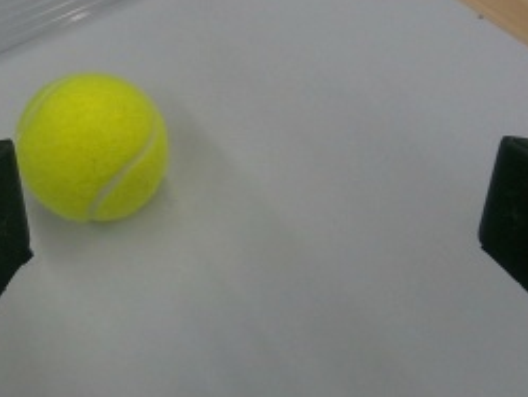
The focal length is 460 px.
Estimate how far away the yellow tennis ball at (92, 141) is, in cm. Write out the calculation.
Actual size ~ 6.3 cm
Endpoints: (92, 73), (92, 219)
Apparent size = 219 - 73 = 146 px
Distance = focal length * actual size / apparent size = 460 * 6.3 / 146 = 19.8 cm
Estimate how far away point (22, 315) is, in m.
0.20
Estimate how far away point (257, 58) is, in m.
0.29
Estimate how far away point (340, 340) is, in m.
0.20
